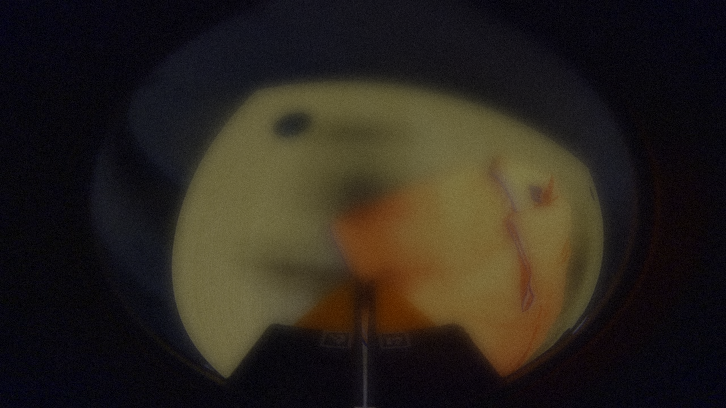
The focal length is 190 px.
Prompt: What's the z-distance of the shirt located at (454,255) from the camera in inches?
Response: Around 6.4 inches.

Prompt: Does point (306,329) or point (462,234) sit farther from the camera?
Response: Point (462,234).

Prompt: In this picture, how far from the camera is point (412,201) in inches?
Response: Around 7.2 inches.

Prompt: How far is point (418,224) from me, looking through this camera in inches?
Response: Around 6.9 inches.

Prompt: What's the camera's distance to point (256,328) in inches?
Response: Around 5.3 inches.

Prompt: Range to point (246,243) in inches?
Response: Around 6.7 inches.

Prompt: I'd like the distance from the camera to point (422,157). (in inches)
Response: Around 8.3 inches.

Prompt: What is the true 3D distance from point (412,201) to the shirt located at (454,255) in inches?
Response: Around 3.1 inches.

